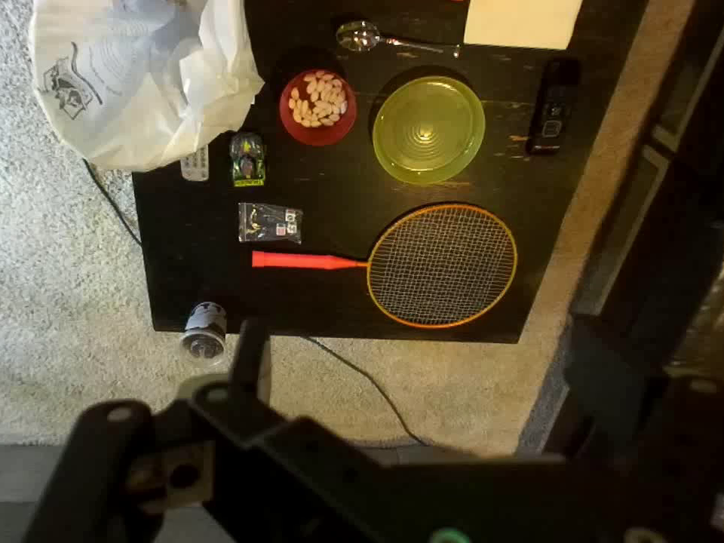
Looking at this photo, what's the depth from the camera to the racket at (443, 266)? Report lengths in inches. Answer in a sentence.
Looking through the camera, the racket at (443, 266) is about 43.0 inches away.

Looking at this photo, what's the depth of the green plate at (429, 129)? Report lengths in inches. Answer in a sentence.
Looking through the camera, the green plate at (429, 129) is about 36.5 inches away.

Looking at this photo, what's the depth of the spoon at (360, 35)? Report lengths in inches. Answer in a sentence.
Looking through the camera, the spoon at (360, 35) is about 33.1 inches away.

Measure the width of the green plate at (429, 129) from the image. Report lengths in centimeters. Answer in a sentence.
The real-world width of the green plate at (429, 129) is close to 18.9 centimeters.

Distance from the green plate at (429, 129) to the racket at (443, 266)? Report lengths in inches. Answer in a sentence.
Between the racket at (443, 266) and the green plate at (429, 129), the distance is 11.3 inches.

